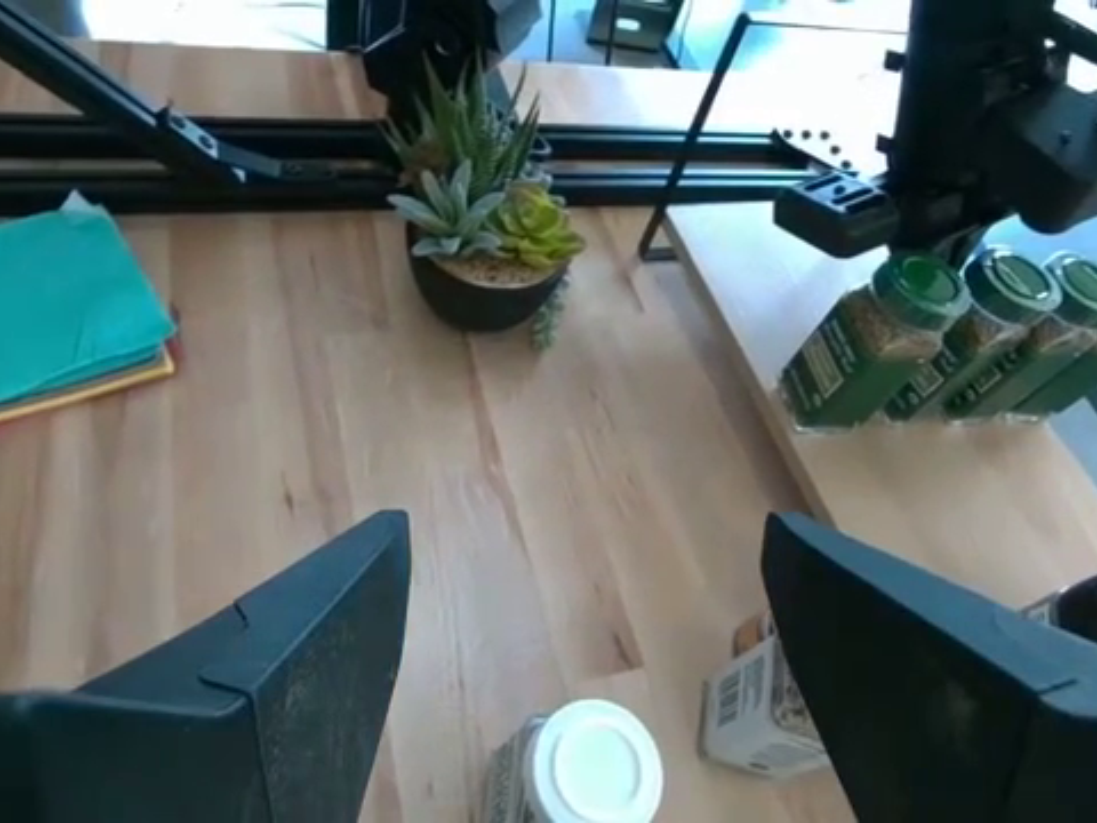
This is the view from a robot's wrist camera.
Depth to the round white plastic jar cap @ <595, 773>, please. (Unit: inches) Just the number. 9
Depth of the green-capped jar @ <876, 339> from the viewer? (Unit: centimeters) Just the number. 37
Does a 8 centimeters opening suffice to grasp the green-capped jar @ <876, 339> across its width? yep
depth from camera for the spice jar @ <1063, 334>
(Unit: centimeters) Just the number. 38
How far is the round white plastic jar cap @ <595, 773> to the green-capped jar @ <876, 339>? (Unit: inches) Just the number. 10
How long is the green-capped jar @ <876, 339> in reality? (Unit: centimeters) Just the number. 11
